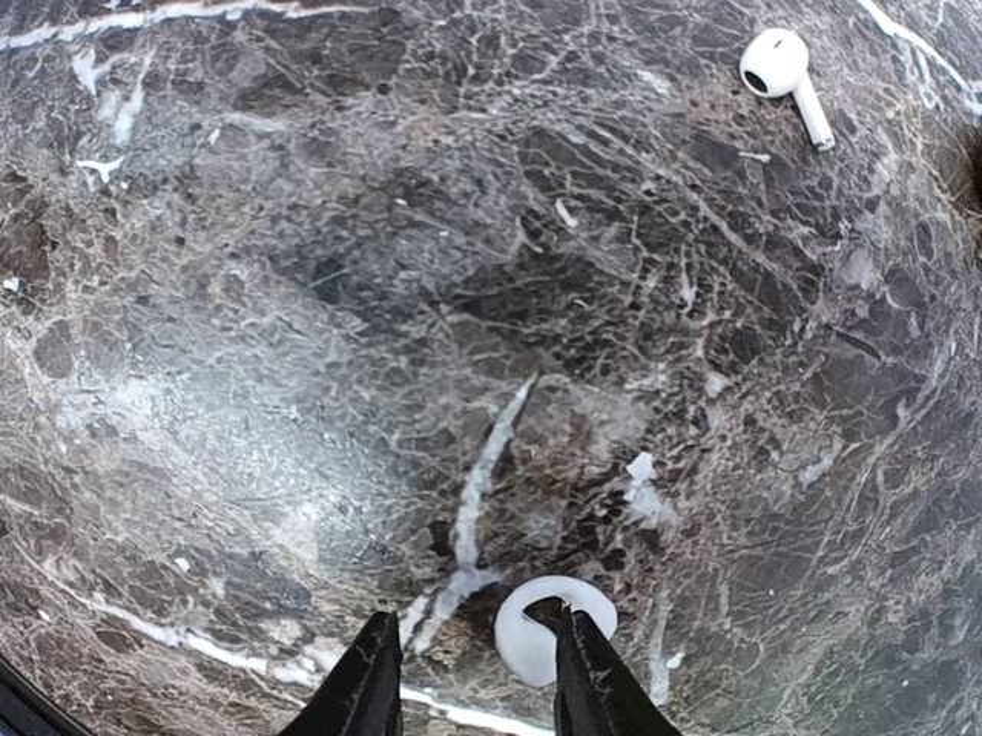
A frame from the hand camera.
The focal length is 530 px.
Query: Please report the distance between the fingertips and the white earbud near column 775, row 57. Tell me briefly.
Result: The gap is 0.141 m.
